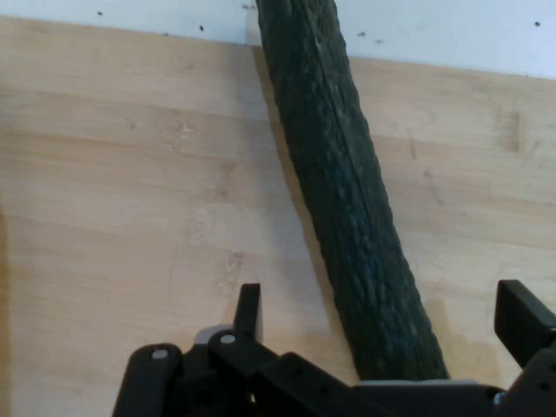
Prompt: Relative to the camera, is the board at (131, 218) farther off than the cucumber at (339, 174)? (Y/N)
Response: Y

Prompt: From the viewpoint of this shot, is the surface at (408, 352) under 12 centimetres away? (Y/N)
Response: N

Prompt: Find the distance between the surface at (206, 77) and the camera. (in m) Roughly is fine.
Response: Around 0.31 metres.

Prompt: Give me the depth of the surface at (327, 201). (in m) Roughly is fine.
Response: Somewhere near 0.24 metres.

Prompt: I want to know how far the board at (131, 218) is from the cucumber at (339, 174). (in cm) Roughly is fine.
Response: About 12 centimetres.

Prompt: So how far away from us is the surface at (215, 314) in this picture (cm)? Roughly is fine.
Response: 27 centimetres.

